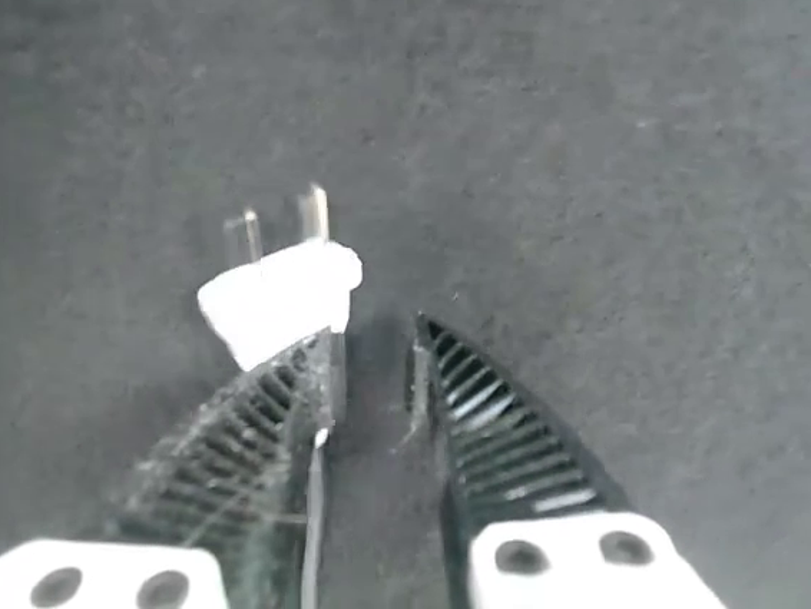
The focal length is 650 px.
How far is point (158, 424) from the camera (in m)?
0.127
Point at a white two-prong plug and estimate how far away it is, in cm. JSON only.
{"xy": [285, 287], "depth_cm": 11.9}
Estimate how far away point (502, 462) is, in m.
0.091
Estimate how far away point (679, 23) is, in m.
0.114
